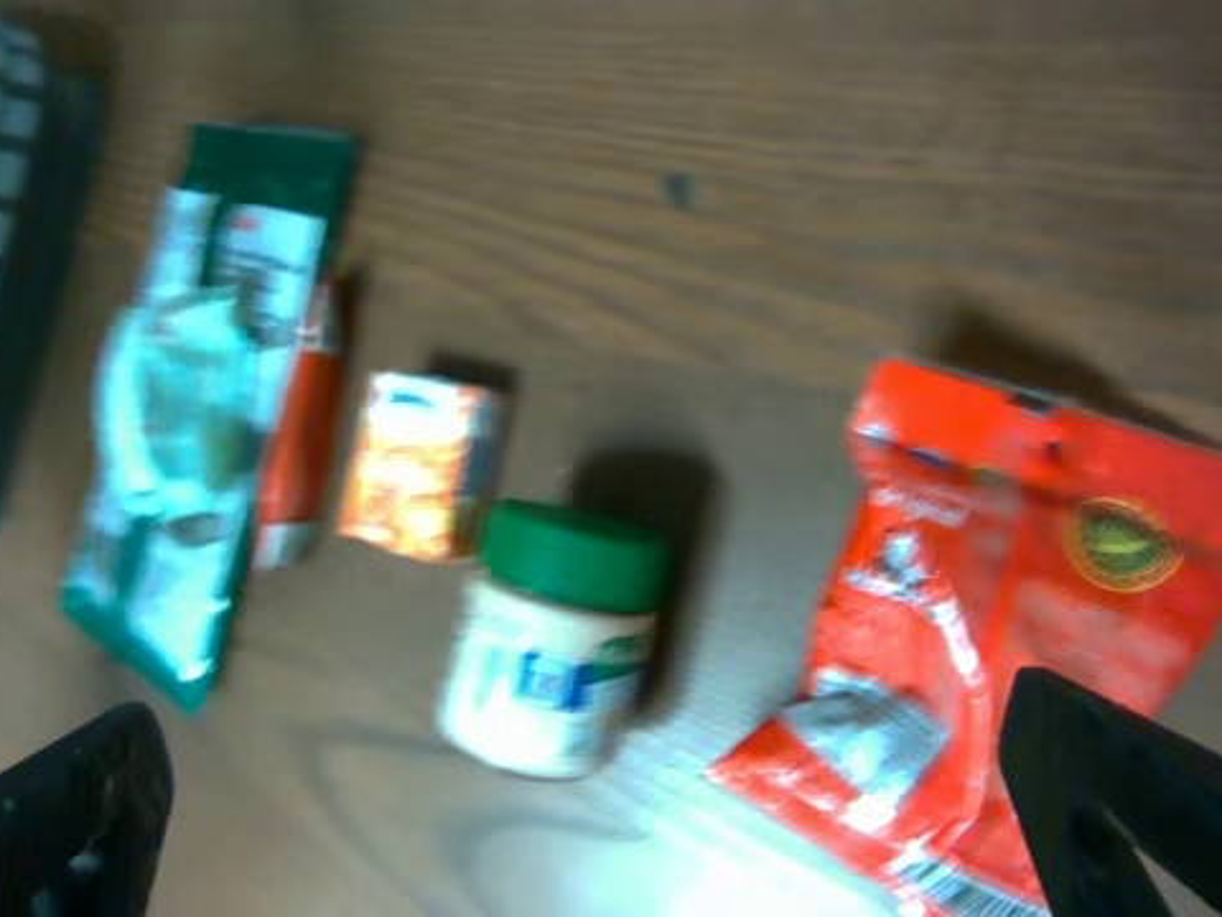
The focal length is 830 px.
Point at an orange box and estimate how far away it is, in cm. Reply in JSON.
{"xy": [423, 467], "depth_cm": 34.2}
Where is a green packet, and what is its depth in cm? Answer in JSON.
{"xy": [202, 345], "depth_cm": 40.7}
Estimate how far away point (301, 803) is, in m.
0.400
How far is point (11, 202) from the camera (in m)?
0.483
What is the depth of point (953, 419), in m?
0.247
